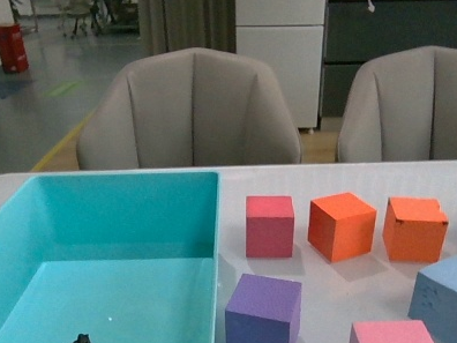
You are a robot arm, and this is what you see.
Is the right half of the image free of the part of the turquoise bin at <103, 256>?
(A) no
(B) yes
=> B
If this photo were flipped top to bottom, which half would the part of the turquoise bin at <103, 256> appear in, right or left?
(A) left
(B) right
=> A
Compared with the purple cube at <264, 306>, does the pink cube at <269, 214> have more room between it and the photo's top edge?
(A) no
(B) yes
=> A
